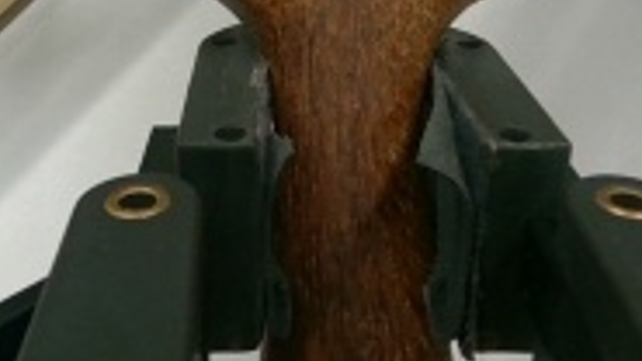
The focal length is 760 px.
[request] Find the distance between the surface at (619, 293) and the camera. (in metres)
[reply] It's roughly 0.064 metres from the lens.
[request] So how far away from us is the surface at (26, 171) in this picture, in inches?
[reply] The camera is 8.3 inches from the surface at (26, 171).
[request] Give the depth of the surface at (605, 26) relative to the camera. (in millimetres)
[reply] It's roughly 229 millimetres from the lens.
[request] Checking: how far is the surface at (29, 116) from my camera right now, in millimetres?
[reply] I'd say 222 millimetres.
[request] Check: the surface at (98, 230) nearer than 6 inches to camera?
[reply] yep
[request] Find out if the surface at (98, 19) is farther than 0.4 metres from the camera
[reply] nope
